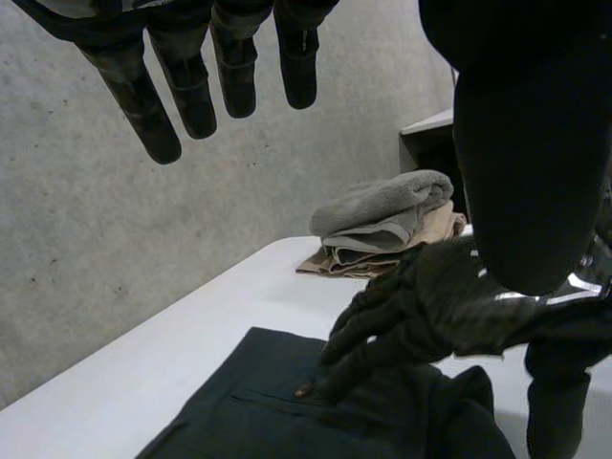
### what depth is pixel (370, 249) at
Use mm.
593 millimeters.

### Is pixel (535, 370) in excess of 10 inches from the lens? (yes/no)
no

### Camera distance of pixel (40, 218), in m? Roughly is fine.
About 0.58 meters.

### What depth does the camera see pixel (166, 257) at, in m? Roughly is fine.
The depth is 0.75 meters.

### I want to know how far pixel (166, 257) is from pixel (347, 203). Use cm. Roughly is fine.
Looks like 39 centimeters.

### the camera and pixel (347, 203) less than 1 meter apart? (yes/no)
yes

